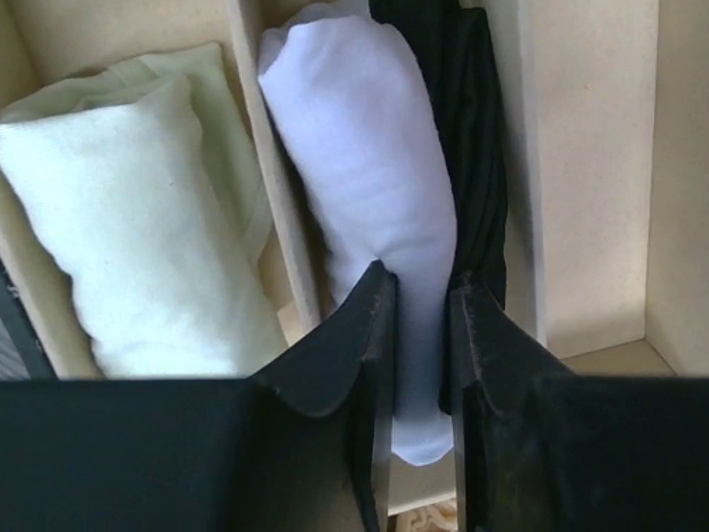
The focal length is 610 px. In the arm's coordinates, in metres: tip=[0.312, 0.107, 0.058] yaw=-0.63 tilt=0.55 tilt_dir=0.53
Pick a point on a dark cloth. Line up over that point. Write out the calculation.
Dark cloth: at (446, 31)
Going straight down, the gripper lands at: (420, 275)
Gap right in the image: about 0.012 m
Gap up in the image: about 0.055 m
Image right, in the arm's axes = (cos(yaw), sin(yaw)) = (cos(-0.63), sin(-0.63)) = (0.808, -0.589)
Image up, in the arm's axes = (-sin(yaw), cos(yaw)) = (0.589, 0.808)
Move = gap right * image right + gap up * image up = 0.012 * (0.808, -0.589) + 0.055 * (0.589, 0.808) = (0.042, 0.037) m
Goal = tip + move = (0.312, 0.107) + (0.042, 0.037) = (0.354, 0.144) m
Length of the move = sqrt(0.042^2 + 0.037^2) = 0.056 m
Lined up already (within 0.02 m)? 0.056 >= 0.02, so no
